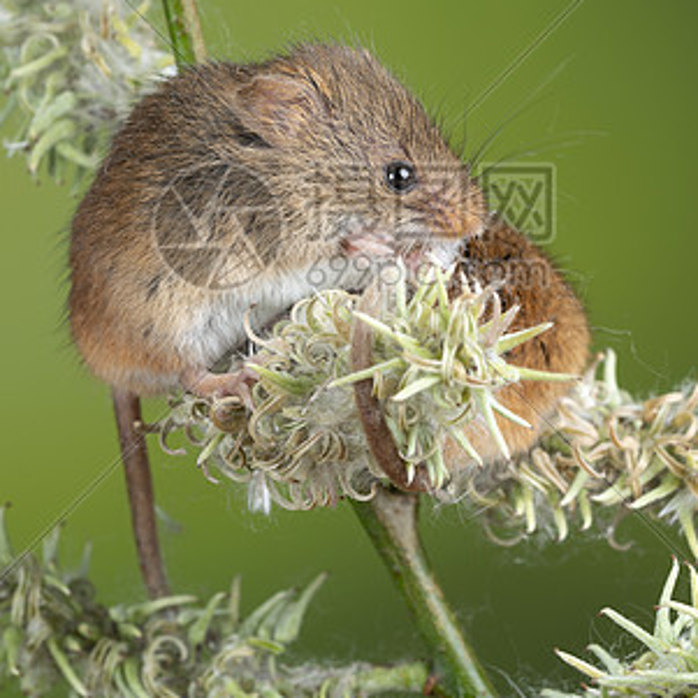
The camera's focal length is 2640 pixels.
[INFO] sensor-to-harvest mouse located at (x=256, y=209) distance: 10.2 inches
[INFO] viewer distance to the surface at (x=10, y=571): 10.1 inches
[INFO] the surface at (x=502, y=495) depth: 9.8 inches
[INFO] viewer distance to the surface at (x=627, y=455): 9.6 inches
